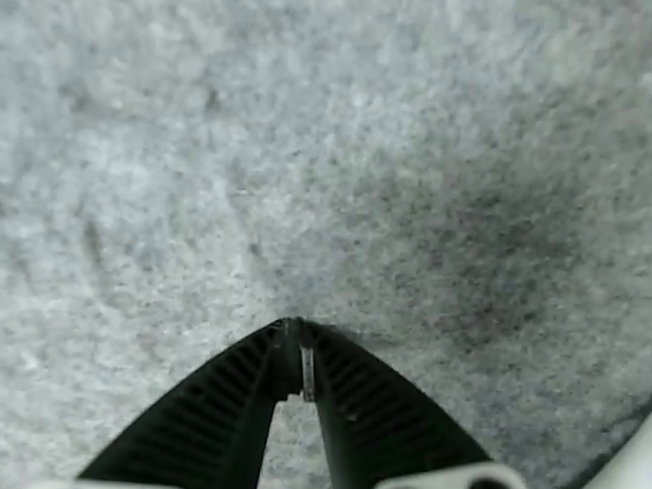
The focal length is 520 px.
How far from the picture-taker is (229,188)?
0.100 meters

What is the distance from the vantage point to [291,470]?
13.5 centimetres

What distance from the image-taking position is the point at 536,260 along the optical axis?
4.24 inches

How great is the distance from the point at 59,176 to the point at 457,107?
0.245 feet

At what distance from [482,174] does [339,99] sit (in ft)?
0.100

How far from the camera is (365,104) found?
9.3 cm

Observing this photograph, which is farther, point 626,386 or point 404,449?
point 626,386

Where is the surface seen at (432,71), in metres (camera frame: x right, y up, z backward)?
(0.018, 0.030, -0.091)

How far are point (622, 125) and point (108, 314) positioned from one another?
10.8cm

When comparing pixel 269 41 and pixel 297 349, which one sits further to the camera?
pixel 297 349

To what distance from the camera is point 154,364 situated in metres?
0.120

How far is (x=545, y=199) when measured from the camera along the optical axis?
10.1 cm

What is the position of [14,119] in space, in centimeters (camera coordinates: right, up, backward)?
(-5.6, 2.3, -9.4)

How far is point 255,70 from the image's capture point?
0.090 m

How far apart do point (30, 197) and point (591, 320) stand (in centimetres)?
11.8

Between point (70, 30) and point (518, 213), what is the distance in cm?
8.7

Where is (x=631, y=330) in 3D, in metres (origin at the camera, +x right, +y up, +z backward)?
(0.066, -0.019, -0.115)

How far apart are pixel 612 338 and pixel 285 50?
9.2cm

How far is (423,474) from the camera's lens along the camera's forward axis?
0.263 feet

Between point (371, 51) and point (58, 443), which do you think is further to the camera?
point (58, 443)

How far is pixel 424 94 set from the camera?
0.092m
